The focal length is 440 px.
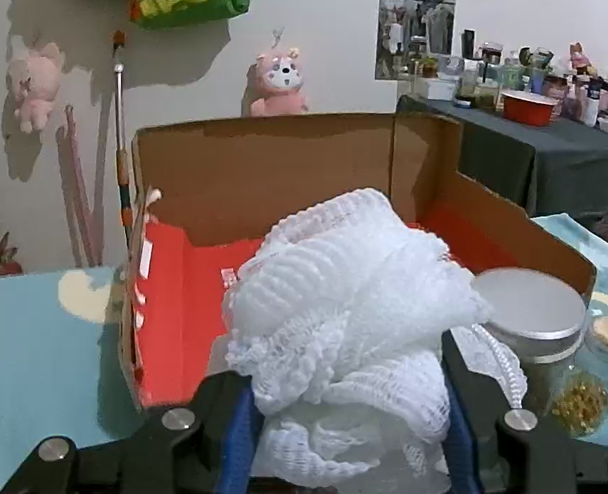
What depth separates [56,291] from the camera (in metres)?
0.40

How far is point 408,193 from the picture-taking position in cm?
52.0

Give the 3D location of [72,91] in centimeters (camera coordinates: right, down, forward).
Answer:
(-71.7, -45.7, 113.4)

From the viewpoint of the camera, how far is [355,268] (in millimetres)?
104

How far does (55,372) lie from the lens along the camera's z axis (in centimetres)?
29.5

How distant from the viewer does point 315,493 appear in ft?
0.54

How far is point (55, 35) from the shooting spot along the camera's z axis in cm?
104.1

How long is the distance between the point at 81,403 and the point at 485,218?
42.1 centimetres

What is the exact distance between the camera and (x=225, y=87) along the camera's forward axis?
1.26m

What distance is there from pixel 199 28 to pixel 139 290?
1.08 m

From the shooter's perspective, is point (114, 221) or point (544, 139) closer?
point (544, 139)

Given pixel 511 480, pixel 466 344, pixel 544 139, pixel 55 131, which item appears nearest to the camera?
pixel 511 480

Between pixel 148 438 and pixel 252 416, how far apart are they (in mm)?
23

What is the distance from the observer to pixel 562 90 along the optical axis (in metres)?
1.15

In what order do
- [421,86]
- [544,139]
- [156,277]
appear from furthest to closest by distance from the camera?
[421,86] → [544,139] → [156,277]

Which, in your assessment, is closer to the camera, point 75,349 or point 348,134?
point 75,349

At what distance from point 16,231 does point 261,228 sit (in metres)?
1.23

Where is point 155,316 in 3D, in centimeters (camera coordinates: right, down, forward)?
(-11.5, 5.4, 32.1)

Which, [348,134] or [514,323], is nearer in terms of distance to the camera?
[514,323]

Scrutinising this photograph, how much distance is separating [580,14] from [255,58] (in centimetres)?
141.8

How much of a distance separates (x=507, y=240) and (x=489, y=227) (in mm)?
32

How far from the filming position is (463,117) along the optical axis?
1.09 meters

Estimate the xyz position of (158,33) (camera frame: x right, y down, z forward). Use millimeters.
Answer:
(-446, -619, 1131)
